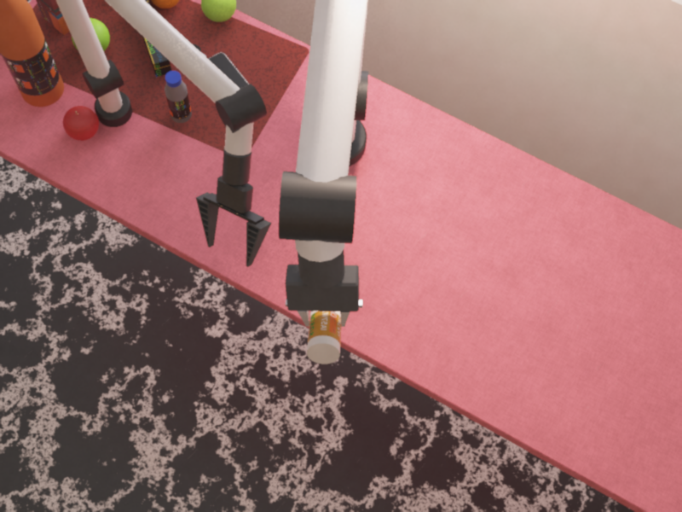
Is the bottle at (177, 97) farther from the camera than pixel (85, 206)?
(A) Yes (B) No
(B)
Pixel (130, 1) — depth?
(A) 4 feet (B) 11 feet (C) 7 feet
(A)
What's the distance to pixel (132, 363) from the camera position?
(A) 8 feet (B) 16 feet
(A)
